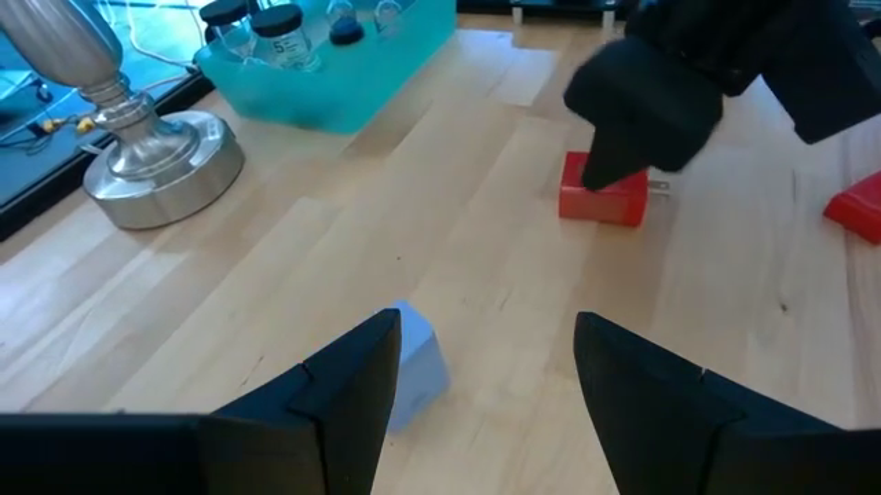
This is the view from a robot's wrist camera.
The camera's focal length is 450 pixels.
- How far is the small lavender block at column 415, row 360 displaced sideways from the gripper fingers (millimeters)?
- That's 24 millimeters left.
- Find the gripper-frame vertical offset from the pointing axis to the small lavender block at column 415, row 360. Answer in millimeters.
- It's 61 millimeters down.
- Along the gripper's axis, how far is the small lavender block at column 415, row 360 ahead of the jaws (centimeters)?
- 7.9 centimeters along the approach axis.
